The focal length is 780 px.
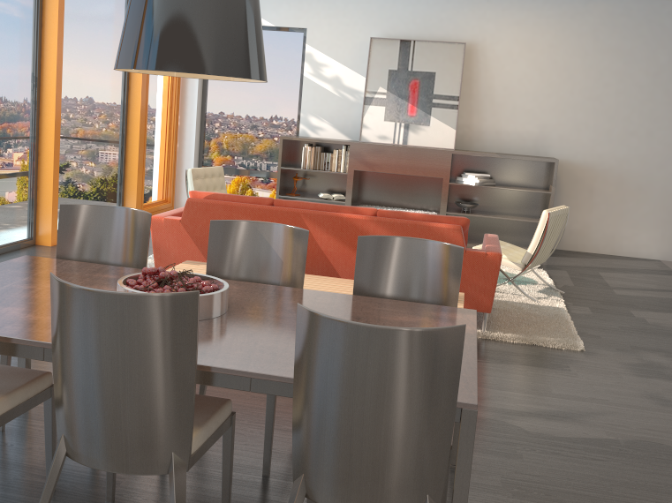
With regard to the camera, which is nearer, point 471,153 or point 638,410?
point 638,410

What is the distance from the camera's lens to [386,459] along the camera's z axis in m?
2.18

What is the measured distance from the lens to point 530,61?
9.77 meters

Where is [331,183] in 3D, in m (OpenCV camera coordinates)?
(-0.06, -0.89, 10.30)

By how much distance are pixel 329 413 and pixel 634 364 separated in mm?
3745

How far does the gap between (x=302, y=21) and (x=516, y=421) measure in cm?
734

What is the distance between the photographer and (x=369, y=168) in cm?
965

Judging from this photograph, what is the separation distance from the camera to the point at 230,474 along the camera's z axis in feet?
9.31

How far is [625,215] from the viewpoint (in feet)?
32.4

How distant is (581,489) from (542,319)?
2846 mm

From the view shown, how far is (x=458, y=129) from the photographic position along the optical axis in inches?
396

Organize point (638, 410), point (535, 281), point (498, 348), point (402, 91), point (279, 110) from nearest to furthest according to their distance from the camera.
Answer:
1. point (638, 410)
2. point (498, 348)
3. point (535, 281)
4. point (402, 91)
5. point (279, 110)

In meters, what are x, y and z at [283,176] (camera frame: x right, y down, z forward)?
(-0.67, -0.97, 10.06)

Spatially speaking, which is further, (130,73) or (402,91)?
(402,91)

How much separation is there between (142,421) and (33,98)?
5.83 meters

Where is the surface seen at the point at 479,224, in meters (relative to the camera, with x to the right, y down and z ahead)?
(1.84, -0.35, 10.05)

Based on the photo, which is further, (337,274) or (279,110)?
(279,110)

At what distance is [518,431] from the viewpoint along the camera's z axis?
3994 mm

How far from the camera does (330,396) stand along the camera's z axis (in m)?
2.16

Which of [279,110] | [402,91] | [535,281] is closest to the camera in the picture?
[535,281]

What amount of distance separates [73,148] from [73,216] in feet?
15.4

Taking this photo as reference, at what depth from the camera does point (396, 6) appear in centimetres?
994

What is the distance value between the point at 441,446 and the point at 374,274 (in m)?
1.45
